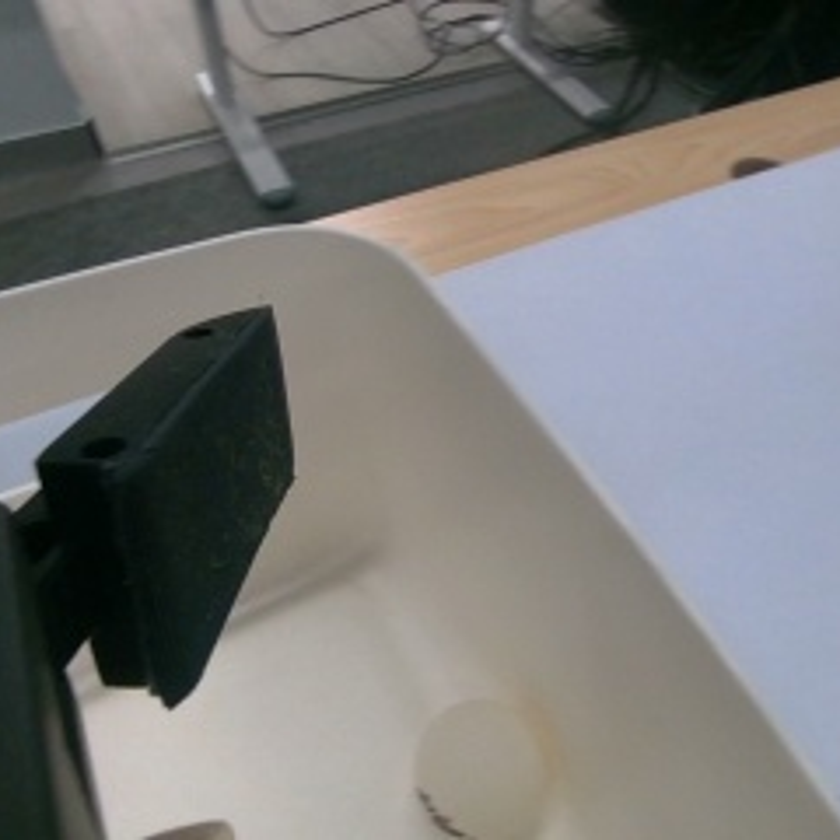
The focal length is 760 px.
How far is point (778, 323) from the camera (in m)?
0.403
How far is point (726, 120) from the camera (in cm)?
58.5
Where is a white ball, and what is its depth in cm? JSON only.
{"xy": [481, 768], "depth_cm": 23.4}
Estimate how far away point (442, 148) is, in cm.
176.7
